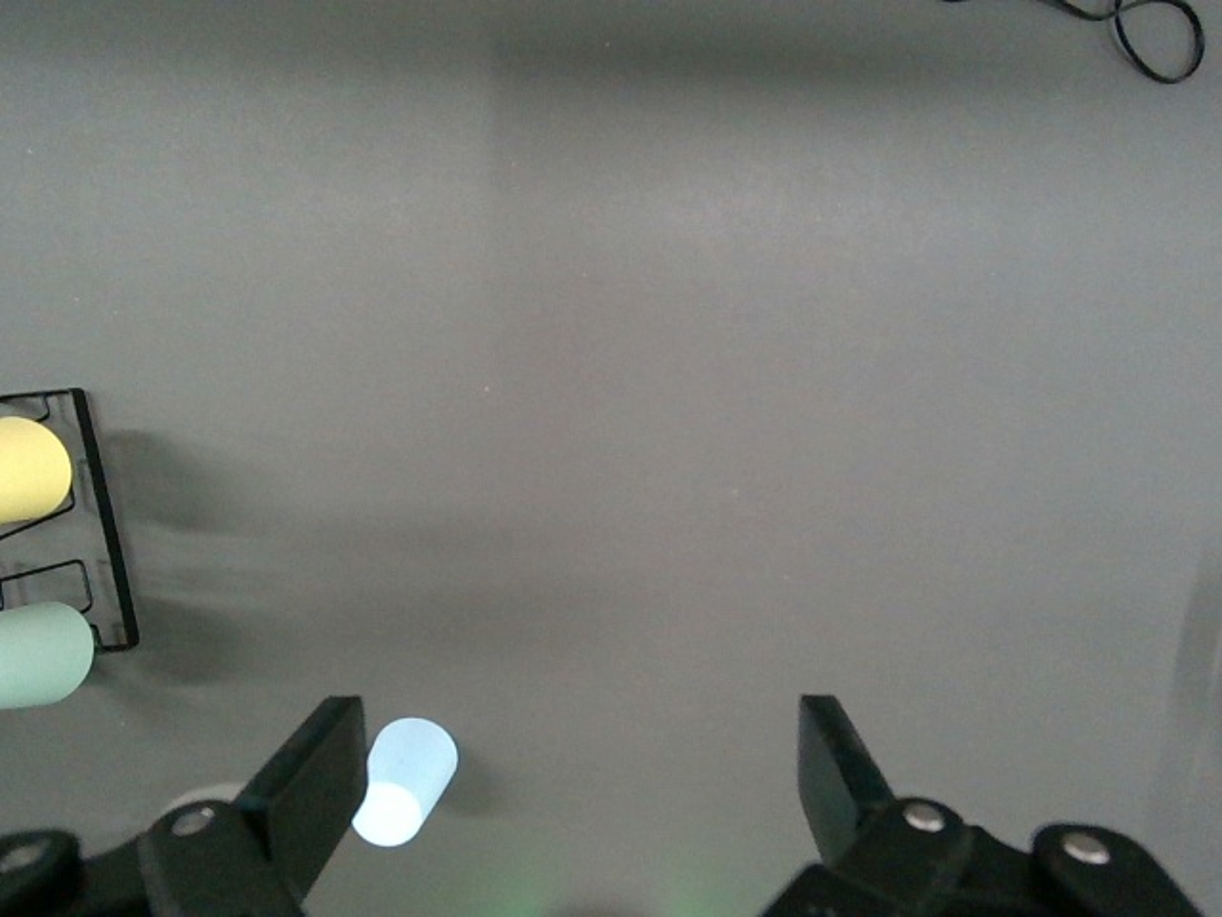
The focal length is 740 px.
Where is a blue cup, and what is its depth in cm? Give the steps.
Location: (401, 784)
Edge pixels: (372, 842), (432, 721)
Span in the image = √((432 − 372)² + (842 − 721)²) = 135 px
Actual span ≈ 10.5 cm
Distance from the camera = focal length × actual span ÷ span in the image = 740 × 10.5 ÷ 135 = 57.6 cm
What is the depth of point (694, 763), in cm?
65.7
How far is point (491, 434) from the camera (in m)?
0.596
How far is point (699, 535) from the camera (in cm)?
61.3
